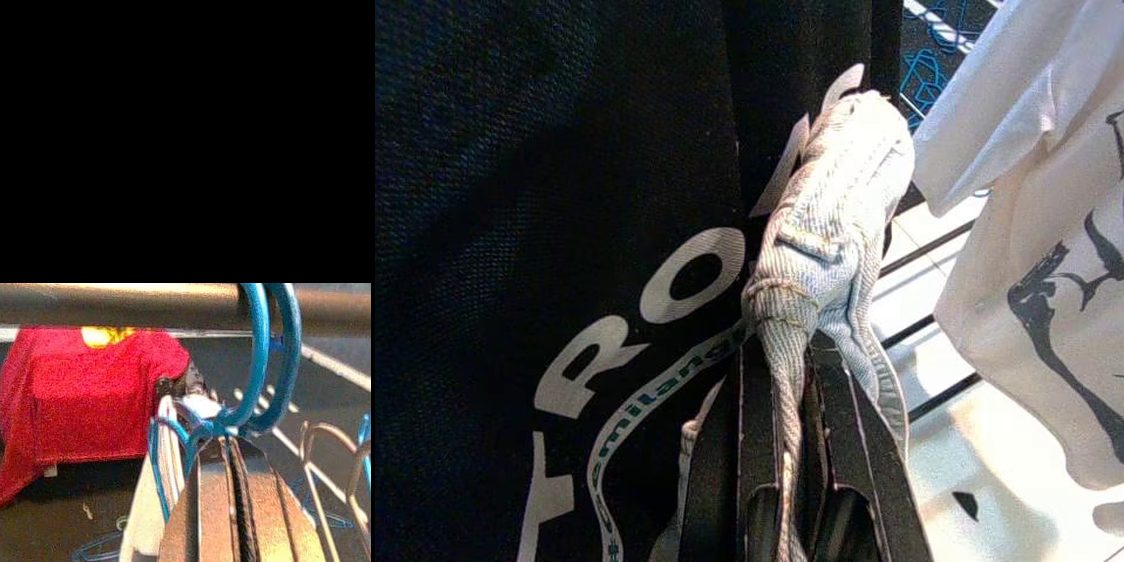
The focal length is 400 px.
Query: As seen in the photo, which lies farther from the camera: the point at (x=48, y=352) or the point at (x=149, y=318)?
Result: The point at (x=48, y=352)
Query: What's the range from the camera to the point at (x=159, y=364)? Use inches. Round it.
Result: Roughly 50in
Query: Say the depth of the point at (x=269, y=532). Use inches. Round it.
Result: Roughly 3in
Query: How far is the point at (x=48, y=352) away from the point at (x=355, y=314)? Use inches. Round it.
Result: Roughly 49in
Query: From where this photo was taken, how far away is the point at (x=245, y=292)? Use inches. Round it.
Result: Roughly 5in
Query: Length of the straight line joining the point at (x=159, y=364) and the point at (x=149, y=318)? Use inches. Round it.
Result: Roughly 45in
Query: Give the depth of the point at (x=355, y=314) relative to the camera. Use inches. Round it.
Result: Roughly 5in
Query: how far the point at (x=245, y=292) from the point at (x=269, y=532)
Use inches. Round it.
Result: Roughly 3in
